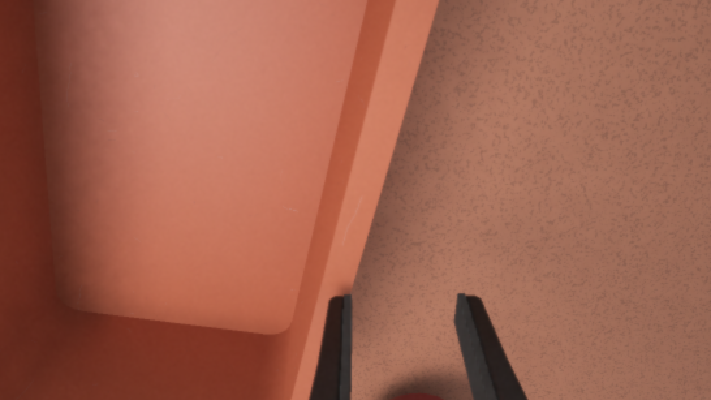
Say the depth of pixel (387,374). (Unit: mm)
Roughly 198 mm.
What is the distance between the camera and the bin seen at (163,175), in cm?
Approximately 14.2 cm.
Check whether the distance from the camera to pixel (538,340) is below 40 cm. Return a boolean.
True
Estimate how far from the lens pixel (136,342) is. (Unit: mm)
It's roughly 160 mm from the lens.
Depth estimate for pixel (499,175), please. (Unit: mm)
Looks like 152 mm.
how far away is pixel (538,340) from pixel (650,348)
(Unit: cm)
That's roughly 5.5 cm.
